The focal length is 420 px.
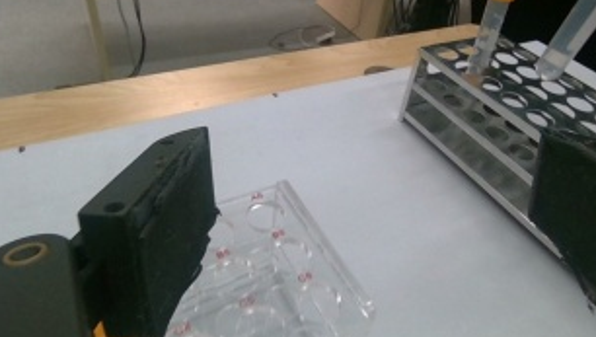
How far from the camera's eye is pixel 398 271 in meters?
0.26

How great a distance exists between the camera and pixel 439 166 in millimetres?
337

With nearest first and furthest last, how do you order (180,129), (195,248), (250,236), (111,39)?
(195,248) < (250,236) < (180,129) < (111,39)

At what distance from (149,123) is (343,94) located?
0.18 meters

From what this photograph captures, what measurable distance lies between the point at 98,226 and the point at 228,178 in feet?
0.80

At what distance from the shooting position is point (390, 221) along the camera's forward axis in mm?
291

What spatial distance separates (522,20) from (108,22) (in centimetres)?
162.3

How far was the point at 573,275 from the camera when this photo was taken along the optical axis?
0.876 ft

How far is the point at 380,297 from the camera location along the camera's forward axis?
24.8 centimetres

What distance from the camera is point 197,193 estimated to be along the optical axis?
0.294 feet

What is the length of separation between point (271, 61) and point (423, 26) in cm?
117.4

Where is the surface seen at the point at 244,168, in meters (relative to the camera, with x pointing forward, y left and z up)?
(0.317, 0.039, 0.000)

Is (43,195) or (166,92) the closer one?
(43,195)

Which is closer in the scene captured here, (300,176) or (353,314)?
(353,314)

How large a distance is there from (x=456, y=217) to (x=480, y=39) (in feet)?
0.50

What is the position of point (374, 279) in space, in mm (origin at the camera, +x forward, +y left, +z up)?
(256, -47, -67)

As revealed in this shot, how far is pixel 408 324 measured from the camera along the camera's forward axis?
0.777 feet

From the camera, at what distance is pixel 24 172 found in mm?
296

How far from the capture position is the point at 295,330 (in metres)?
0.16

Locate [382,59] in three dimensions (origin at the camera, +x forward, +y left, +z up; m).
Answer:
(0.505, -0.104, 0.133)

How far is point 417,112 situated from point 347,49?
189 mm

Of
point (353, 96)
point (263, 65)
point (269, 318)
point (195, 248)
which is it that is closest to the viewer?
point (195, 248)
